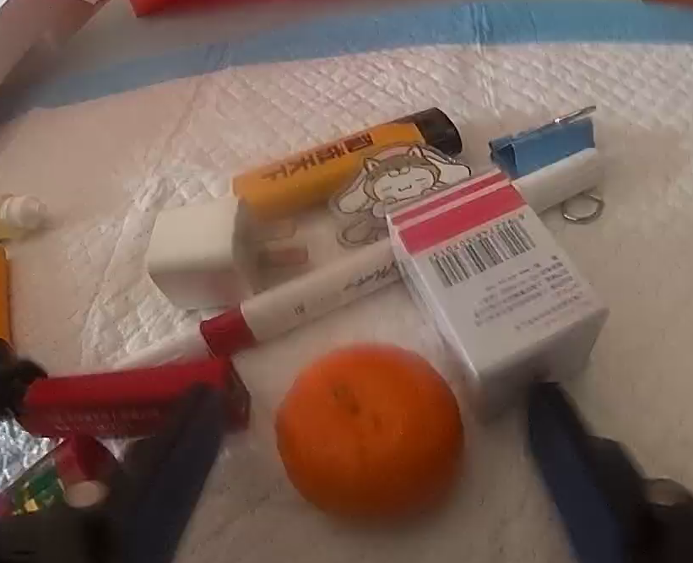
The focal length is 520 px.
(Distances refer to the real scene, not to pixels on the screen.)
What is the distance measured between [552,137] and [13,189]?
251mm

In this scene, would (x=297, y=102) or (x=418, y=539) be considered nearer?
(x=418, y=539)

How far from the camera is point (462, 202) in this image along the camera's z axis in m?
0.121

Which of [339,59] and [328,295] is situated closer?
[328,295]

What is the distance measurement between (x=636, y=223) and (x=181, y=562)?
16.3cm

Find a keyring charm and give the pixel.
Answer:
(396, 188)

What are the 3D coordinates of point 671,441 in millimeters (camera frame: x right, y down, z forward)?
(80, 41, 107)

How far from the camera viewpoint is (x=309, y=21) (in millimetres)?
253

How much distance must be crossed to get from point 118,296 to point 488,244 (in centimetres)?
12.7

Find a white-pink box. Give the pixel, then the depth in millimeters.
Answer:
(498,282), 108 millimeters

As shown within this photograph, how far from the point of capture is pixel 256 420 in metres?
0.136

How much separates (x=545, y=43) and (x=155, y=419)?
8.36 inches

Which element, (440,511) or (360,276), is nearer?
(440,511)

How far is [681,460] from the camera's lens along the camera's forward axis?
10.3 cm

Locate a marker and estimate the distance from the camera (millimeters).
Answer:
(381,282), 150 millimeters

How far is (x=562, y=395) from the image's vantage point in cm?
10.0

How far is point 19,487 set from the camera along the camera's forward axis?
107mm

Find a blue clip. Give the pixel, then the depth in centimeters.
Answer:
[539,147], 15.4 centimeters

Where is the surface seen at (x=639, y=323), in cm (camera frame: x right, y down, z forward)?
(8.0, 1.3, 12.6)

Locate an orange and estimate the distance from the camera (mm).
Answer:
(370, 443), 98 mm

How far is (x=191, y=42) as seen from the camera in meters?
0.270

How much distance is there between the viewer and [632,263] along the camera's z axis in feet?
0.447
